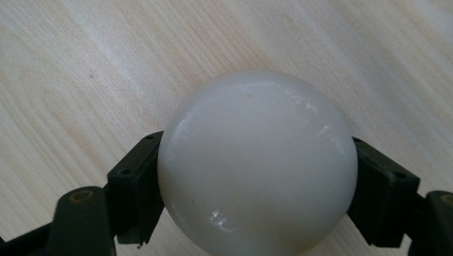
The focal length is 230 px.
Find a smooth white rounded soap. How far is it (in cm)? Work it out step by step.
Location: (256, 168)
Edge pixels: (158, 163), (356, 163)
Apparent size = 356 - 158 = 198 px
Actual size ≈ 6.3 cm
Distance = focal length · actual size / apparent size = 230 · 6.3 / 198 = 7.3 cm
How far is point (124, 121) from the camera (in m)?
0.111
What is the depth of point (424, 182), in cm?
10.5
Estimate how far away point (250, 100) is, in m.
0.069
